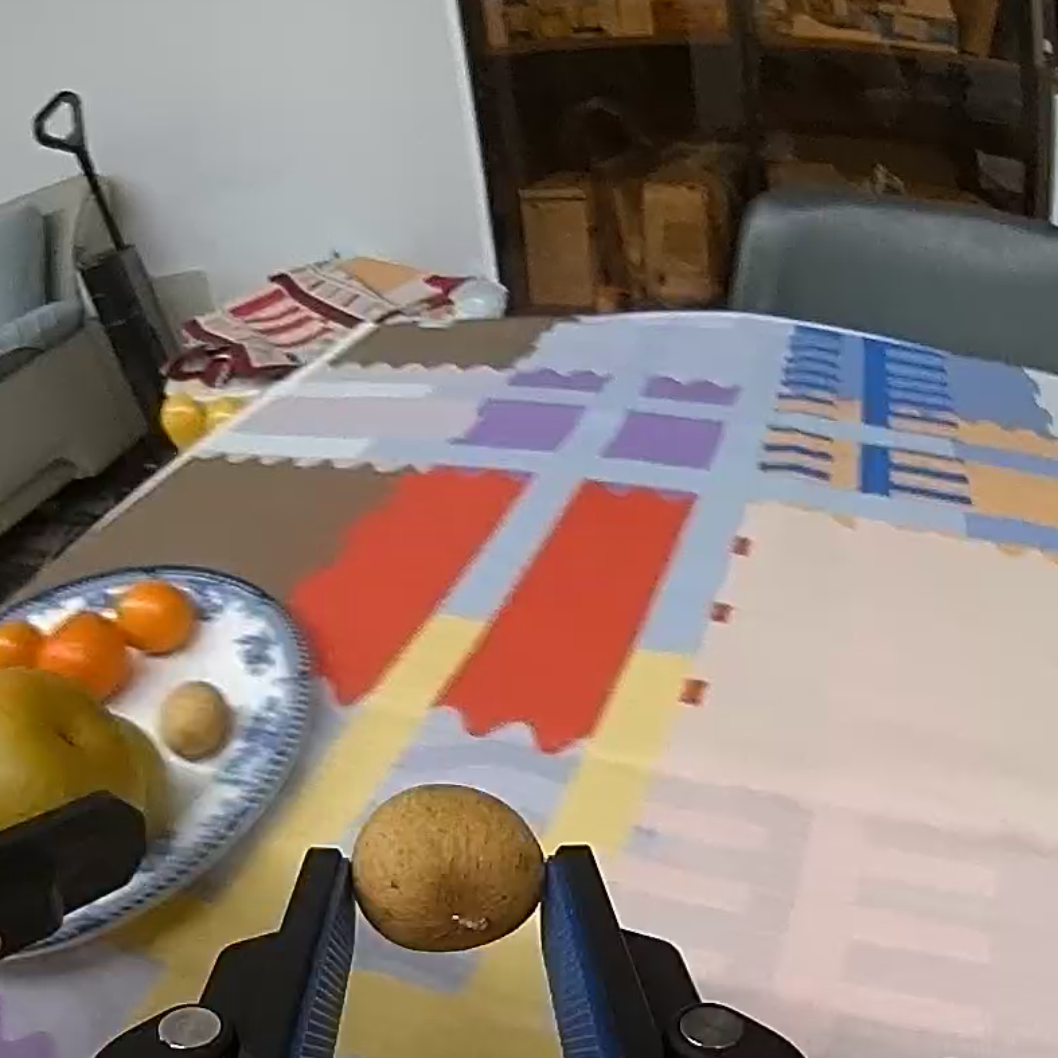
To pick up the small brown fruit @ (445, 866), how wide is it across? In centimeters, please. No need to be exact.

roughly 3 centimeters

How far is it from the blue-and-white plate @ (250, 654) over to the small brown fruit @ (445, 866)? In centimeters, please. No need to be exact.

roughly 23 centimeters

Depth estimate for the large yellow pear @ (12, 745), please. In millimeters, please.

roughly 137 millimeters

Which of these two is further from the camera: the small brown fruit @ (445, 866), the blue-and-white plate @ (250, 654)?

the blue-and-white plate

